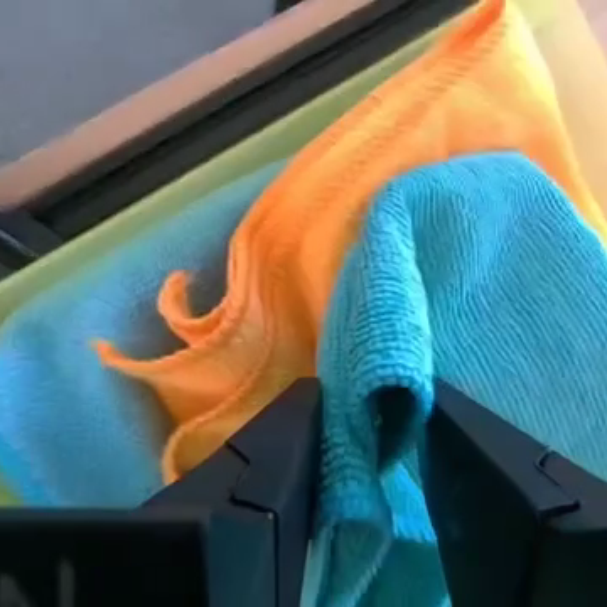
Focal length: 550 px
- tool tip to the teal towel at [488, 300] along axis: 0.034 metres
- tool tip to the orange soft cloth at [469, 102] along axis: 0.073 metres
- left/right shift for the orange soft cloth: right 0.033 metres
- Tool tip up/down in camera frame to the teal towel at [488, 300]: up
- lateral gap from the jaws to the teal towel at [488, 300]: right 0.032 metres
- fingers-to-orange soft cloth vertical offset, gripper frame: up 0.058 metres
